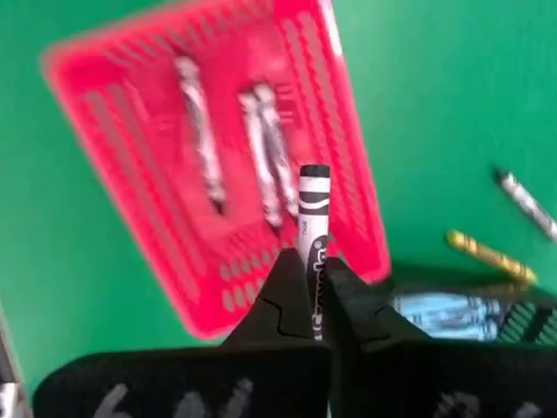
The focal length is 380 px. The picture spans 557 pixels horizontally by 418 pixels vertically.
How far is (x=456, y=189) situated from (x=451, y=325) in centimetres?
10.0

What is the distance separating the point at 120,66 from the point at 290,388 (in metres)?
0.192

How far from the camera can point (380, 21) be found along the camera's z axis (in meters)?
0.210

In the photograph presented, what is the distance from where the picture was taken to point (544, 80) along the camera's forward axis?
0.237 metres

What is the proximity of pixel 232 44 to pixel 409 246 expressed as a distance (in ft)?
0.560

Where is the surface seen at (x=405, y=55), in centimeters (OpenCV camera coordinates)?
(7.3, -8.8, 21.7)

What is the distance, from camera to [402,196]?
24.7 centimetres

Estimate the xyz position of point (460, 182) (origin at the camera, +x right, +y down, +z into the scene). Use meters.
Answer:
(0.121, -0.017, 0.252)

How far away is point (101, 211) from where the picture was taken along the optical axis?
0.218m

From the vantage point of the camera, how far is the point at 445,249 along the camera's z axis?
264 millimetres

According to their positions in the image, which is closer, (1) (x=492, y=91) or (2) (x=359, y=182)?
(2) (x=359, y=182)

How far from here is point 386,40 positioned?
0.698 ft

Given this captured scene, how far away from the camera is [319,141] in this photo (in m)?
0.220

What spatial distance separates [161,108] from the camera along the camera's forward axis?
212 mm

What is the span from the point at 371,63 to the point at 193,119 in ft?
0.349

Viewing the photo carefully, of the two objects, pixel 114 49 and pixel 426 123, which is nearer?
pixel 114 49

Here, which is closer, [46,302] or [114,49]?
[114,49]
